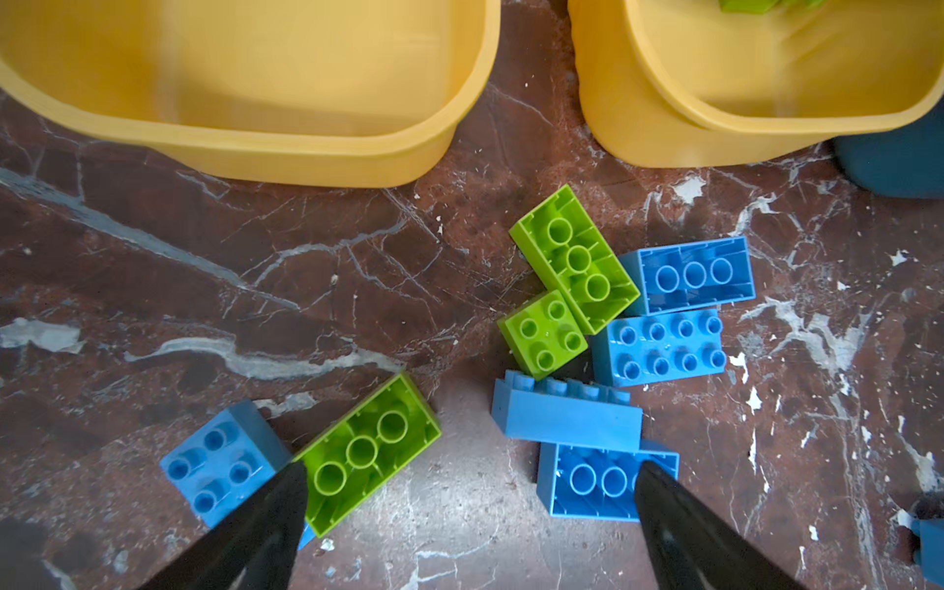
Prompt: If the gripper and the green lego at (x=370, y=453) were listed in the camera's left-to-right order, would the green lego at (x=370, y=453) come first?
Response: yes

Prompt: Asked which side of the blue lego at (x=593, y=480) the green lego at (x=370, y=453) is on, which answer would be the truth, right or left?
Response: left

